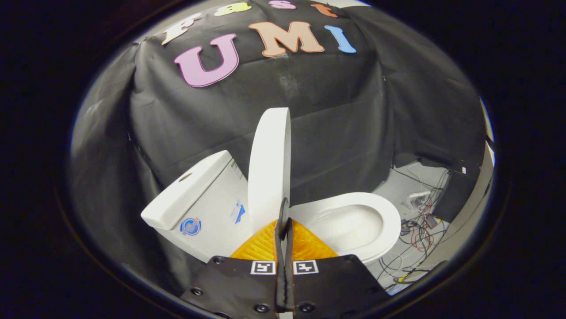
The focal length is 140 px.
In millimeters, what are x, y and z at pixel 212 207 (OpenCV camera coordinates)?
(-174, 113, 295)

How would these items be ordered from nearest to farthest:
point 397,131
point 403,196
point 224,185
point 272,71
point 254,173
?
1. point 254,173
2. point 224,185
3. point 272,71
4. point 403,196
5. point 397,131

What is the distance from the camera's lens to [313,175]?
0.783 meters

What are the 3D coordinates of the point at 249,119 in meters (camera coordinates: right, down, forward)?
(-0.164, -0.233, 0.597)

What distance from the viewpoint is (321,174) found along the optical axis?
79.6 cm

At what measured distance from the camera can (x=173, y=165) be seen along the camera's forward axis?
0.527m

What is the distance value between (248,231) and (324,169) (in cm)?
55.8

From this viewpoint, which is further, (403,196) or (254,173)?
(403,196)

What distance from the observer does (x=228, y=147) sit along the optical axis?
2.008 feet

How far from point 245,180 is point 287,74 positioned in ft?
1.870

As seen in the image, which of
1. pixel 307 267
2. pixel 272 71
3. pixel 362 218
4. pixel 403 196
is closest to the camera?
pixel 307 267

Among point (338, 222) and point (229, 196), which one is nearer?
point (229, 196)

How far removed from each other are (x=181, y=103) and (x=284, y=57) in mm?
531

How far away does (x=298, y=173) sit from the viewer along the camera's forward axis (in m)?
0.751

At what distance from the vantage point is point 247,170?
26.50 inches

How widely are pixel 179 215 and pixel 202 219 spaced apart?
0.060 meters

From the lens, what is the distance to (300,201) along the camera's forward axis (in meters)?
0.821

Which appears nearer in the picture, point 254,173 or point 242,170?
point 254,173

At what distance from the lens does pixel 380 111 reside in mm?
787

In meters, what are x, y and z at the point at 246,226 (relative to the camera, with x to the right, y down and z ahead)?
(-0.120, 0.213, 0.393)

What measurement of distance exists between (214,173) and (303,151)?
47.4cm

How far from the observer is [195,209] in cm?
24.4

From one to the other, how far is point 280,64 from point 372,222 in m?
0.827
